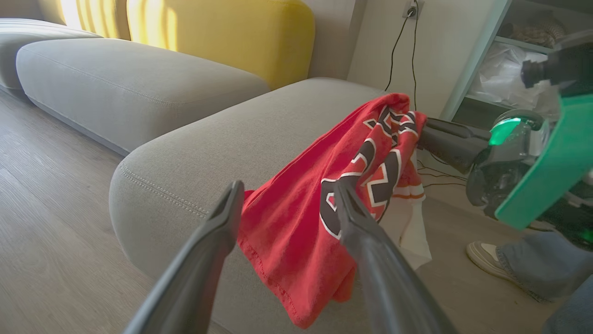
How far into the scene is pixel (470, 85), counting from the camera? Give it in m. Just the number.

1.072

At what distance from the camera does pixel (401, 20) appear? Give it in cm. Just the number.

118.3

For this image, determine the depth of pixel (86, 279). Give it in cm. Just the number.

53.0

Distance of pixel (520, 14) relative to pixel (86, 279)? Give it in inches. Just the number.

73.4

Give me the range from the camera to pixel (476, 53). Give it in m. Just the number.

1.048

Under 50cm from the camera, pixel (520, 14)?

no

